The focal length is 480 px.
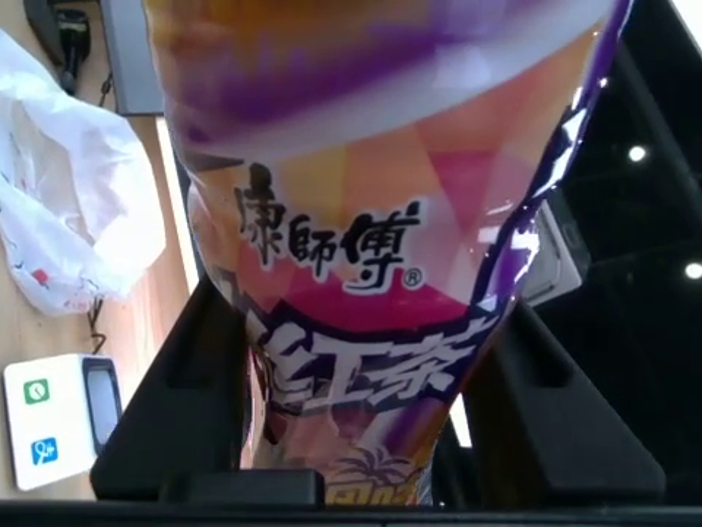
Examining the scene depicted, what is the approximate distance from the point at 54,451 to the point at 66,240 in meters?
0.197

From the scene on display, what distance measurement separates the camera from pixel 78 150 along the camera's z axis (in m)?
0.632

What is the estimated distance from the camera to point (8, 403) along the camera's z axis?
349 mm

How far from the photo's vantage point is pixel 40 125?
1.779ft

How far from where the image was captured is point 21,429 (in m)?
0.335

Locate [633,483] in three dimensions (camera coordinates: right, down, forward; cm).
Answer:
(3.8, 3.0, 6.7)

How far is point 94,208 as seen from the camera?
0.655 meters

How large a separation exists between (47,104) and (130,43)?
40.3cm

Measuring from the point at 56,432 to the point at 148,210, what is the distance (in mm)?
385

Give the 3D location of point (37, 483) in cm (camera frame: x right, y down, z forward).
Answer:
(-22.8, 16.0, 33.0)

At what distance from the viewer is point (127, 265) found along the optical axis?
23.99 inches

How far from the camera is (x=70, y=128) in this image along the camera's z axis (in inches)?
22.97

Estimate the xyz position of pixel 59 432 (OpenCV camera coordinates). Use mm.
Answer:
(-221, 128, 345)

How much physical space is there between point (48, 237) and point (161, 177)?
45.5cm

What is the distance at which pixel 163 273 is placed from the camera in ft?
2.700

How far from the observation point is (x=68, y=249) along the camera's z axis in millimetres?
443

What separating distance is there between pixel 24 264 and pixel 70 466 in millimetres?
188
